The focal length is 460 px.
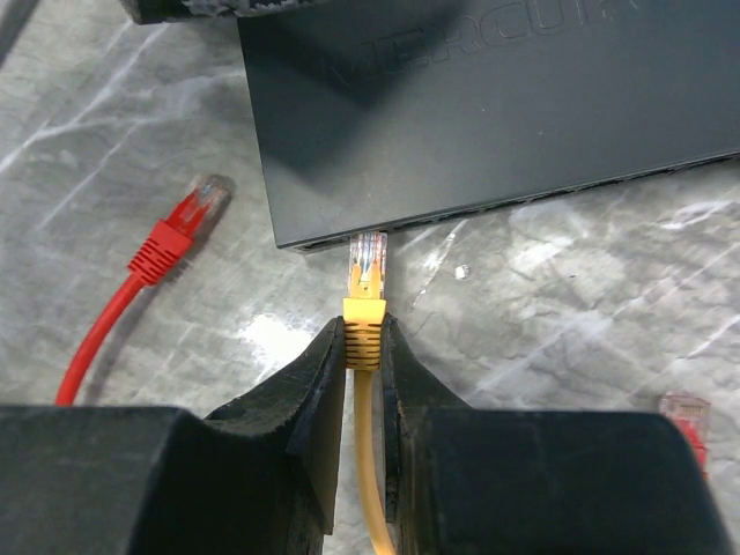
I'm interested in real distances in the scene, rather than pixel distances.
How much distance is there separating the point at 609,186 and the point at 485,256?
1.83 inches

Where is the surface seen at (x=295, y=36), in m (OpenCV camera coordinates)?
(-0.026, -0.074, 0.141)

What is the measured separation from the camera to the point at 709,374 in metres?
0.144

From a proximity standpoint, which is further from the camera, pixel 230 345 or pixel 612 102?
pixel 230 345

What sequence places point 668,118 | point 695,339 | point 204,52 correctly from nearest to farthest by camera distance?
point 668,118
point 695,339
point 204,52

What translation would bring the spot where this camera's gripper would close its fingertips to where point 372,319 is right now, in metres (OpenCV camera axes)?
(0.004, -0.005, -0.011)

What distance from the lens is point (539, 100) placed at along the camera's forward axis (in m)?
0.130

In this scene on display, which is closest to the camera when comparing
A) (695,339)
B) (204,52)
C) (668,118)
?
(668,118)

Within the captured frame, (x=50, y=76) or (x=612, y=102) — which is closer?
(x=612, y=102)

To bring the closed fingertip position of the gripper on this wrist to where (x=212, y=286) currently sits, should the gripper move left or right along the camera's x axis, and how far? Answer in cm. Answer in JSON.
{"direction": "left", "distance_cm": 5.6}

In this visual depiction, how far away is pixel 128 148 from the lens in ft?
0.568

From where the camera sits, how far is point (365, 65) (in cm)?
13.9

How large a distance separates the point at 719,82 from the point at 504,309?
8.7 cm

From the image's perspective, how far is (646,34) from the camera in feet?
0.410

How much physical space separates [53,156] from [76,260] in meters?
0.043

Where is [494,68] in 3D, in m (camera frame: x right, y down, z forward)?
(0.034, -0.060, 0.131)

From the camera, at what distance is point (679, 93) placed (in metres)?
0.123

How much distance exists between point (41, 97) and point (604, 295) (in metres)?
0.224

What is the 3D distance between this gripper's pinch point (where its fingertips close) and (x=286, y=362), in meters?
0.033

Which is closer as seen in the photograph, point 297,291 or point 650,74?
point 650,74

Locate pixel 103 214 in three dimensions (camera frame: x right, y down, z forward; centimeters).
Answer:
(-10.6, -2.3, 17.4)

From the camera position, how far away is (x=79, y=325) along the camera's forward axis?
17.4 cm

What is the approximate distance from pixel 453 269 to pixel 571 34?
0.255ft

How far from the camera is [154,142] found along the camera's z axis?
17.2cm

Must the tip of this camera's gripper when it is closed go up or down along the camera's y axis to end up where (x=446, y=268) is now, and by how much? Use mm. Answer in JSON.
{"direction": "up", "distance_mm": 21}

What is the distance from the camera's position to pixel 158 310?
6.69 inches

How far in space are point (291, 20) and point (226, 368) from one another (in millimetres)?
120
